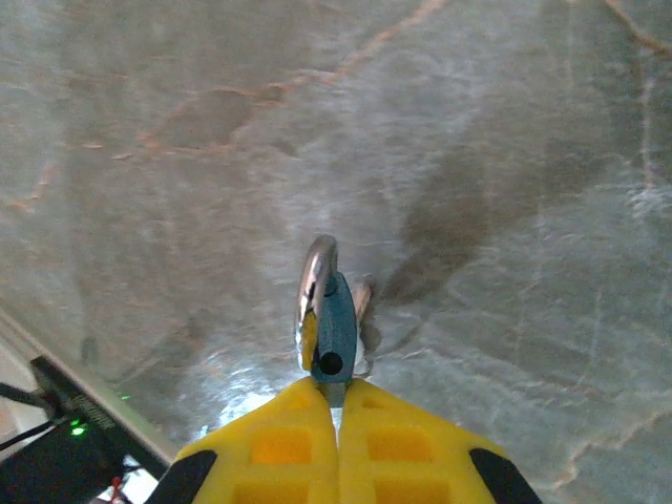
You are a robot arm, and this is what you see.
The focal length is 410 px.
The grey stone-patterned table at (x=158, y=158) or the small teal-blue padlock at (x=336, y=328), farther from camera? Of the grey stone-patterned table at (x=158, y=158) and the small teal-blue padlock at (x=336, y=328), the camera is farther from the grey stone-patterned table.
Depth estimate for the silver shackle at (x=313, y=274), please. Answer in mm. From the viewpoint of this photo, the silver shackle at (x=313, y=274) is 86 mm away.
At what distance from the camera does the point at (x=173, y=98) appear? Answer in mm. The distance from the camera to the point at (x=173, y=98) is 133 mm.
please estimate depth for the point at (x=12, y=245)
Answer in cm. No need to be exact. The estimated depth of the point at (x=12, y=245) from the camera is 29 cm.
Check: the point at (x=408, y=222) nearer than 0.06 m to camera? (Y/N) N.
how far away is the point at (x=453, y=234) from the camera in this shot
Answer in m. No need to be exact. The camera sees the point at (x=453, y=234) at a depth of 0.09 m.
